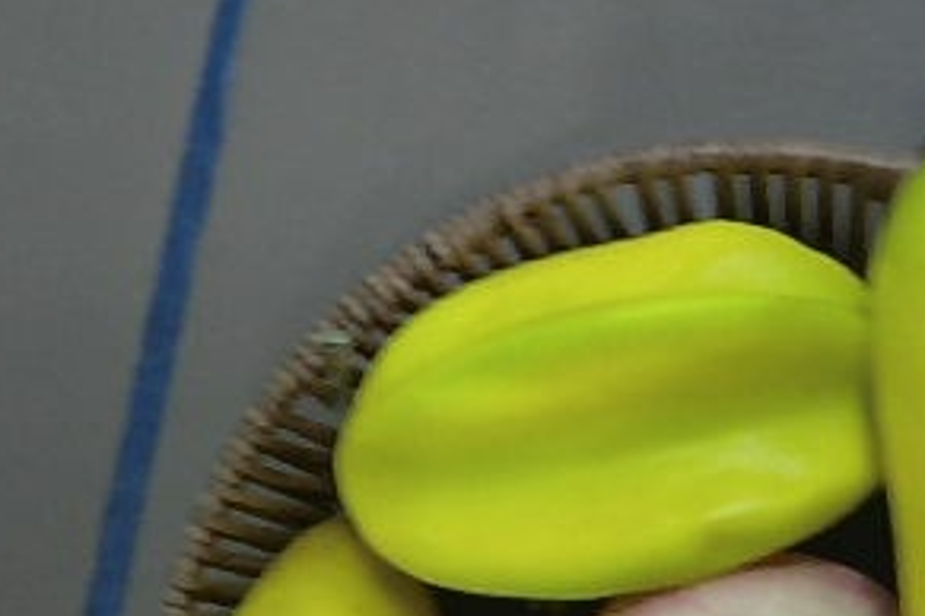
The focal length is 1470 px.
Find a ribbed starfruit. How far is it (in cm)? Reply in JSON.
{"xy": [630, 414], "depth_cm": 25.1}
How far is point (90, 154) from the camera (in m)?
0.366
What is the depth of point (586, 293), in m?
0.270
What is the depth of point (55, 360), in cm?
35.9
